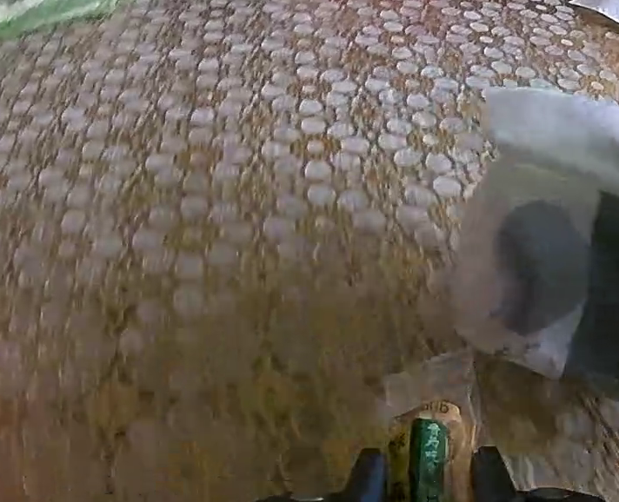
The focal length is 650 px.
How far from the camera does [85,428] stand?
18.4 centimetres

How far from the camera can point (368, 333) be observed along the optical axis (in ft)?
0.667

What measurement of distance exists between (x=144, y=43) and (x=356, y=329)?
0.223m

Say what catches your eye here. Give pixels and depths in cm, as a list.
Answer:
- small green-labelled snack packet [428, 492]: 12.9 cm

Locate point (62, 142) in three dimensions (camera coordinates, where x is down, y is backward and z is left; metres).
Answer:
(-0.051, -0.283, 0.115)

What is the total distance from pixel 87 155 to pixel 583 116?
208 millimetres

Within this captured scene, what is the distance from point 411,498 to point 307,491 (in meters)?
0.046

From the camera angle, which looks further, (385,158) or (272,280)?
(385,158)

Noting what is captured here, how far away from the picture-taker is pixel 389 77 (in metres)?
0.307

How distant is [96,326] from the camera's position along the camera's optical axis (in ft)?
0.688

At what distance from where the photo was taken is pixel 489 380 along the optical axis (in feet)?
0.619

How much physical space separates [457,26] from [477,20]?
17 millimetres

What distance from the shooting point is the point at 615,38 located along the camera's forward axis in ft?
1.138

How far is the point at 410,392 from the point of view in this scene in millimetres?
187

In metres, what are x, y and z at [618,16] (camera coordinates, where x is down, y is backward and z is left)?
(-0.152, -0.355, -0.185)

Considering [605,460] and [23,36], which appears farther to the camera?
[23,36]

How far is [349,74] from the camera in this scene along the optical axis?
1.018 feet
